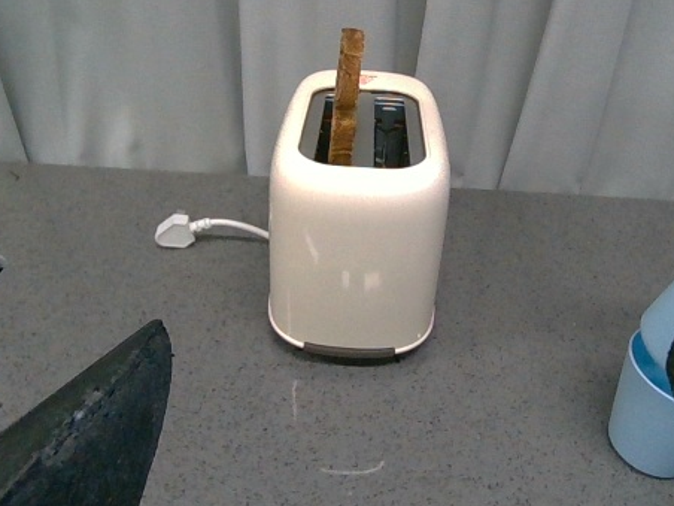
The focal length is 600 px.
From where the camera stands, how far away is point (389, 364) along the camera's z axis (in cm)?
47.7

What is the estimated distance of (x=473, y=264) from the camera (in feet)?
1.938

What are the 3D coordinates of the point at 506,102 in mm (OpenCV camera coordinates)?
(191, -170, 659)

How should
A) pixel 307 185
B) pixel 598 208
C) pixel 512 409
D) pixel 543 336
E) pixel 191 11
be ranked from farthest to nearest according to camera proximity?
pixel 598 208 → pixel 191 11 → pixel 543 336 → pixel 512 409 → pixel 307 185

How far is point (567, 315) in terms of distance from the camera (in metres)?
0.531

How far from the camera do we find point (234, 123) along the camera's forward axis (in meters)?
0.698

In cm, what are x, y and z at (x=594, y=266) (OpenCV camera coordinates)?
(26.2, 1.4, 59.6)

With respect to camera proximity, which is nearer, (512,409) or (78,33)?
(512,409)

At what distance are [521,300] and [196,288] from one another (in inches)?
11.74

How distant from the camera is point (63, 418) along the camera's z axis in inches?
2.97

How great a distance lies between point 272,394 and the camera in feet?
1.468

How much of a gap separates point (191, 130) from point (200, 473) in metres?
0.429

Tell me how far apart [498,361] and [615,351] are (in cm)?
10.5

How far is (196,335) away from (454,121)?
376mm

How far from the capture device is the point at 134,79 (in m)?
0.672

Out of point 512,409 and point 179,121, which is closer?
point 512,409

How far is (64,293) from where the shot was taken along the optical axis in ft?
1.764

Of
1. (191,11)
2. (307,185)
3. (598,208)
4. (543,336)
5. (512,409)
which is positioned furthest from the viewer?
(598,208)

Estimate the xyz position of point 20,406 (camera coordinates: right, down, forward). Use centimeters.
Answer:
(-22.5, 10.9, 43.3)

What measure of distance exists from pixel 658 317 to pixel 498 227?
30.4cm

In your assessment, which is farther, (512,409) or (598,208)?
(598,208)

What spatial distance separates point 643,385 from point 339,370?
216mm

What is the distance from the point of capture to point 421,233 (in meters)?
0.406
